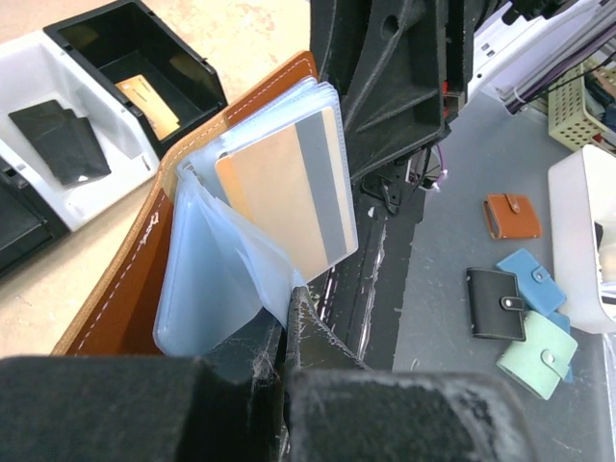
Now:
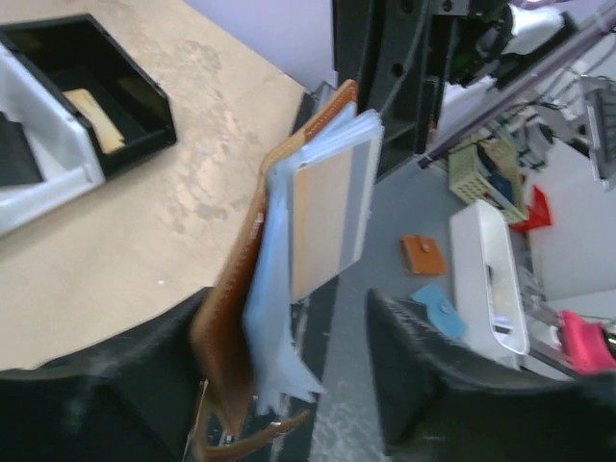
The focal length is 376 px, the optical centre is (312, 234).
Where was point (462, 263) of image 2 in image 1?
[563, 223]
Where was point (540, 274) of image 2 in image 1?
out of view
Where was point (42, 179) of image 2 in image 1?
[109, 171]
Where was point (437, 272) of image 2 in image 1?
[531, 235]
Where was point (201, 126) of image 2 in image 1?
hidden
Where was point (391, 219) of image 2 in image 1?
[473, 178]
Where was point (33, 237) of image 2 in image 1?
[106, 227]
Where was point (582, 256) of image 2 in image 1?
out of view
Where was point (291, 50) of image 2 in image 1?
out of view
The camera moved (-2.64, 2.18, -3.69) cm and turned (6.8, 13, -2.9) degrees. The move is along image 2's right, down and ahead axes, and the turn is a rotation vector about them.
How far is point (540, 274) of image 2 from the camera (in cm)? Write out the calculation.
Match in image 1: out of view, so can't triangulate
Depth ≈ 280.4 cm
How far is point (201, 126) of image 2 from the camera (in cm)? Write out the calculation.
Match in image 1: hidden, so can't triangulate
Depth ≈ 59.4 cm
